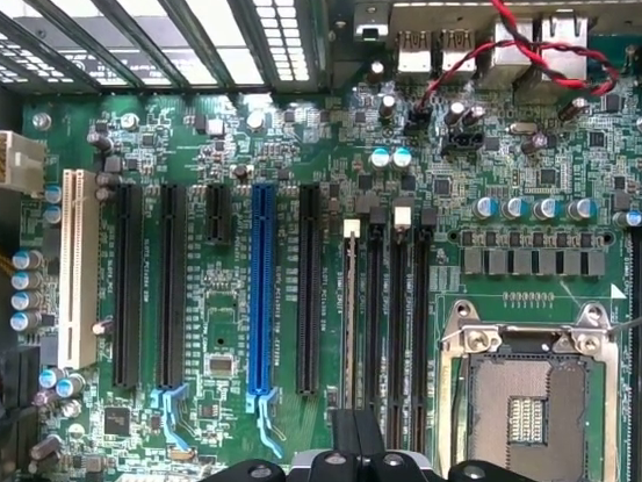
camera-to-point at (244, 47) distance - 16.8 cm.
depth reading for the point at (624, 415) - 19.5 cm.
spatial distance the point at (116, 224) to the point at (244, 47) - 9.3 cm.
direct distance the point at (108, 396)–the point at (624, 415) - 22.9 cm.
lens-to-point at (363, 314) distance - 20.0 cm.
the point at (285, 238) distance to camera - 20.5 cm.
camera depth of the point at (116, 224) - 19.8 cm.
